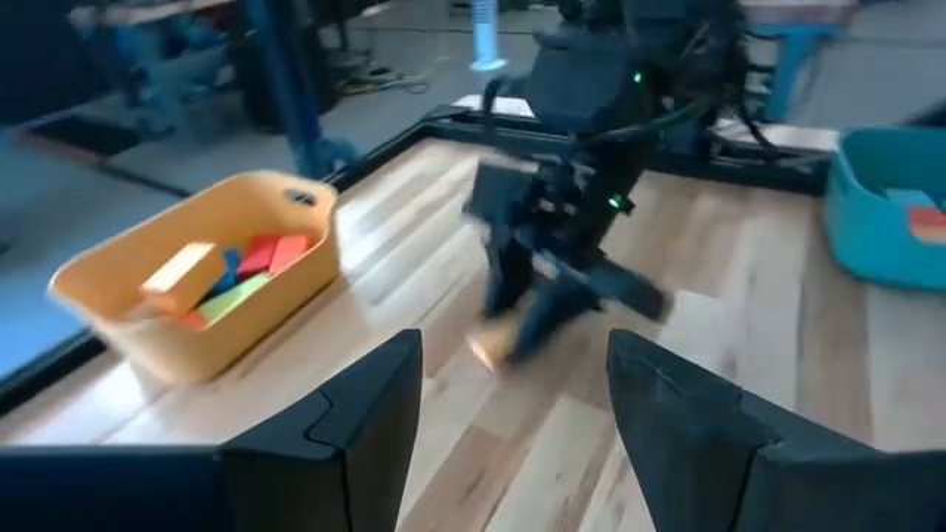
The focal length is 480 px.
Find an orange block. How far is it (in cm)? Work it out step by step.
Pixel: (182, 281)
Endpoints: (154, 308), (219, 248)
Apparent span = √((219 − 154)² + (308 − 248)²) = 88 px
Actual span ≈ 6.9 cm
Distance = focal length × actual span ÷ apparent span = 480 × 6.9 ÷ 88 = 37.6 cm
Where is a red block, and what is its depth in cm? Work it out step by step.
Pixel: (290, 244)
Endpoints: (269, 265), (305, 234)
Apparent span = √((305 − 269)² + (265 − 234)²) = 48 px
Actual span ≈ 4.7 cm
Distance = focal length × actual span ÷ apparent span = 480 × 4.7 ÷ 48 = 47.0 cm
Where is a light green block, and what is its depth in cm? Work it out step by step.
Pixel: (231, 297)
Endpoints: (203, 316), (267, 273)
Apparent span = √((267 − 203)² + (316 − 273)²) = 77 px
Actual span ≈ 6.2 cm
Distance = focal length × actual span ÷ apparent span = 480 × 6.2 ÷ 77 = 38.6 cm
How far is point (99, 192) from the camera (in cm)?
278.2
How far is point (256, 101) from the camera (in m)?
3.24
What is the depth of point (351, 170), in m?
0.62
